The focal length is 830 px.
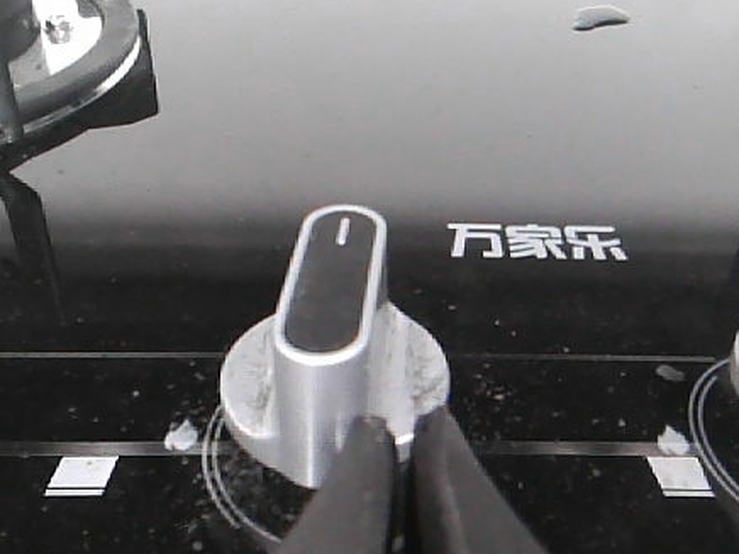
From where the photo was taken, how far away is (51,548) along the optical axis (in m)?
0.154

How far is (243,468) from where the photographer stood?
166 millimetres

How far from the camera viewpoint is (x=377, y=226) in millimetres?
158

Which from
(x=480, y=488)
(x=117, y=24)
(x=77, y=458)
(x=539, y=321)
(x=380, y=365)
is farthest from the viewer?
(x=117, y=24)

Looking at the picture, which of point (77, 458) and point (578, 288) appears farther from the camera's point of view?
point (578, 288)

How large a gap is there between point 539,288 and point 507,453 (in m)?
0.057

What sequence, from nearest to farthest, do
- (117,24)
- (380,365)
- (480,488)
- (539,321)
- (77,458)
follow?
(480,488) < (380,365) < (77,458) < (539,321) < (117,24)

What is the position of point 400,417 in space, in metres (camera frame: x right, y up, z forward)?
(0.006, -0.024, 0.147)

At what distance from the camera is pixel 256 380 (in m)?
0.155

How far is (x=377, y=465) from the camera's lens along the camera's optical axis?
0.096 m

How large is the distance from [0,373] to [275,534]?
77mm

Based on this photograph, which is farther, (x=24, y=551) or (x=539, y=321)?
(x=539, y=321)

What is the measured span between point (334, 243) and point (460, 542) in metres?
0.079

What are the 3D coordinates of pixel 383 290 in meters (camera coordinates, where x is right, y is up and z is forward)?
(0.003, -0.002, 0.153)

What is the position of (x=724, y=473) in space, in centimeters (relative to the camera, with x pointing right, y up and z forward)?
(7.0, -3.9, 16.6)

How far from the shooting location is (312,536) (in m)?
0.082

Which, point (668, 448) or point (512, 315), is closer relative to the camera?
point (668, 448)

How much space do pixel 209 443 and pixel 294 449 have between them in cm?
3.7

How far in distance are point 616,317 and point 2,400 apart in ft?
0.462

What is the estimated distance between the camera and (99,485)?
0.165m

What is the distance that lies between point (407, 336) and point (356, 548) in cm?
8.5

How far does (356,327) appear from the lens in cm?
13.5

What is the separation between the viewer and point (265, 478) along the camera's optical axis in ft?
0.544
